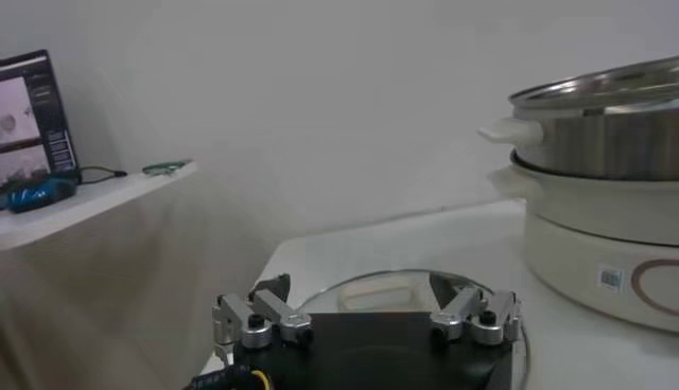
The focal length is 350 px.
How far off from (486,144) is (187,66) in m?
0.60

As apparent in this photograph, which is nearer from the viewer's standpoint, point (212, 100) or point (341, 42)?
point (341, 42)

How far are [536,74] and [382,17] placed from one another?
300 millimetres

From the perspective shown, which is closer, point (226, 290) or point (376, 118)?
point (376, 118)

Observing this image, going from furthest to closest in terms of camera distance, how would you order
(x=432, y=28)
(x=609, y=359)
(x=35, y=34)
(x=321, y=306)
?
(x=35, y=34) → (x=432, y=28) → (x=321, y=306) → (x=609, y=359)

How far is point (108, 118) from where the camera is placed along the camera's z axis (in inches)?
28.22

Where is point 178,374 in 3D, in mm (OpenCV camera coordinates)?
(-423, 454, 890)

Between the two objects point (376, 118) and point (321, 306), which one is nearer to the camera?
point (321, 306)

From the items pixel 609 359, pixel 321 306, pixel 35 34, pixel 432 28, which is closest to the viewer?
pixel 609 359

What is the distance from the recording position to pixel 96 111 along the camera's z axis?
715 mm

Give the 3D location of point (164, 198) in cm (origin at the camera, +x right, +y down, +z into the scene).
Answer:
(-38.9, 0.1, 75.8)

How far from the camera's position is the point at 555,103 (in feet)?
1.04

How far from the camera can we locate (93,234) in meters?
0.80

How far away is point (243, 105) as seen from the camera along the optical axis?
0.69 m

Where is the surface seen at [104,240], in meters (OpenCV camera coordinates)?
(-0.551, 0.096, 0.798)

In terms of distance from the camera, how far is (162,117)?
708 millimetres

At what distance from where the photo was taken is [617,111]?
10.72 inches

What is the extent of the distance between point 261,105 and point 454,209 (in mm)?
440

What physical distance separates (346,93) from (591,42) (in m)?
0.44

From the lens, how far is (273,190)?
735 mm

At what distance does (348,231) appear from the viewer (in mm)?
718

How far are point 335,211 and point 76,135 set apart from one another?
1.879ft

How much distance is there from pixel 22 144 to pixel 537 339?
0.89 m
